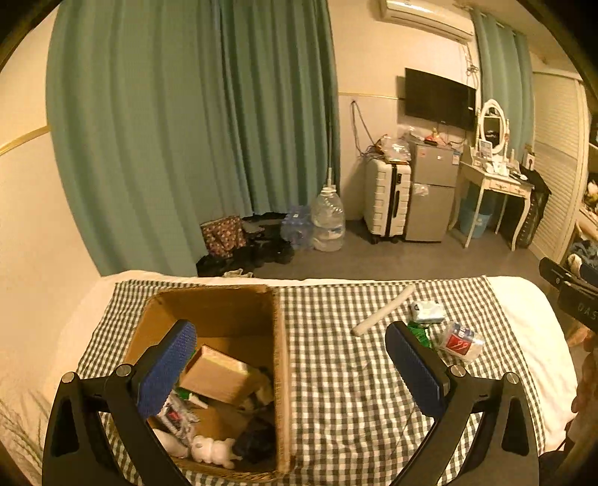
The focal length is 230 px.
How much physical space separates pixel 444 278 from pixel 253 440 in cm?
154.8

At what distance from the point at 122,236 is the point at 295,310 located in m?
0.755

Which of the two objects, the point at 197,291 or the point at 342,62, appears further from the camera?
the point at 342,62

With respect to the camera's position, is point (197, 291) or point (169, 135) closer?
point (197, 291)

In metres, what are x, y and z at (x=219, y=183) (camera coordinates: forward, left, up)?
(1.671, 0.540, 0.565)

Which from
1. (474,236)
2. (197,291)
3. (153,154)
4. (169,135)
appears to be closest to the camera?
(197,291)

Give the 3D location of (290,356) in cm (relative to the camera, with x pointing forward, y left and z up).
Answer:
(39.0, -0.2, -18.3)

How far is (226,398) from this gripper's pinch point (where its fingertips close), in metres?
0.249

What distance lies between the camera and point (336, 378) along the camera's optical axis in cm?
34.5

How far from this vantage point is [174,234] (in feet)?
3.534

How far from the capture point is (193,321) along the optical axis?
1.279 feet

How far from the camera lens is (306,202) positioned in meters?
2.018

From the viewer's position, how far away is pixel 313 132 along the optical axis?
1.685m

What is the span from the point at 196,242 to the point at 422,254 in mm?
1602

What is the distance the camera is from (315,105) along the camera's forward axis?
5.056 feet

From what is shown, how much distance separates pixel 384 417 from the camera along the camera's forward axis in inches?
10.83

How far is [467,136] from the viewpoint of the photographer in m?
1.339

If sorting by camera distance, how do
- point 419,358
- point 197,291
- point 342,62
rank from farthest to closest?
point 342,62, point 197,291, point 419,358

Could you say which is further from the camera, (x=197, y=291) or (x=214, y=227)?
(x=214, y=227)

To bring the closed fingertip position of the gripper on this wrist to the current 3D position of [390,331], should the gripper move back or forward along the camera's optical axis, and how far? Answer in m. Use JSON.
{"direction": "back", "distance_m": 0.030}

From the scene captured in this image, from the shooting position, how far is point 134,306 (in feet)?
1.594

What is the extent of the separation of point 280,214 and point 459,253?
165.3 centimetres

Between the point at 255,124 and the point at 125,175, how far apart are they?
1296 mm

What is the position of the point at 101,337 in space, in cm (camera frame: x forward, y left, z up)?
(40.7, 47.1, -20.3)

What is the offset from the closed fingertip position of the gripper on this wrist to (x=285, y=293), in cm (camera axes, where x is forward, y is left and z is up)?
(36.9, 0.8, -4.7)

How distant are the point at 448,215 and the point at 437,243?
10.61 inches

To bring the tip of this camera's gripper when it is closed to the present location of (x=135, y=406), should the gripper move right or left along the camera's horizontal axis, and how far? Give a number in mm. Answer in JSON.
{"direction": "left", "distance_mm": 48}
